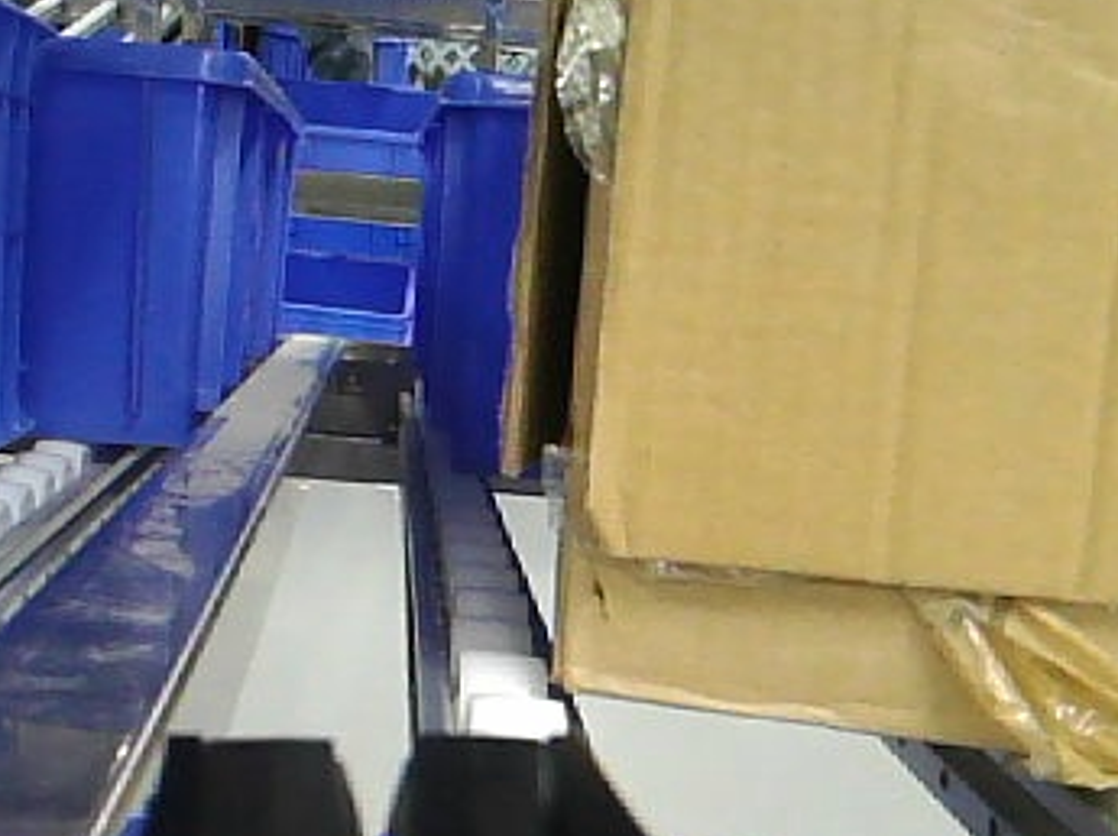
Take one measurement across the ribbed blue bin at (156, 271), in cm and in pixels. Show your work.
Physical size ≈ 16.4 cm
Edge pixels: (149, 441), (167, 46)
Size in pixels = √((167 - 149)² + (441 - 46)²) = 395 px
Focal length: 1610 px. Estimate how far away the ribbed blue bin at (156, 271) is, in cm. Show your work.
Depth = focal length · physical size / size in pixels = 1610 · 16.4 / 395 = 66.8 cm
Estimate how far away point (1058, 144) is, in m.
0.336
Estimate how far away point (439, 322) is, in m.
0.704
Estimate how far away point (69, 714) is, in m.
0.345
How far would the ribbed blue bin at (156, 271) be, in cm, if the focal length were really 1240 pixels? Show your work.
Depth = focal length · physical size / size in pixels = 1240 · 16.4 / 395 = 51.5 cm
